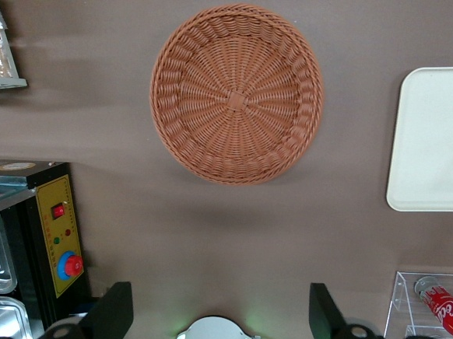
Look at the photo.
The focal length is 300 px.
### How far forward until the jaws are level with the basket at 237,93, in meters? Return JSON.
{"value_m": 0.410}

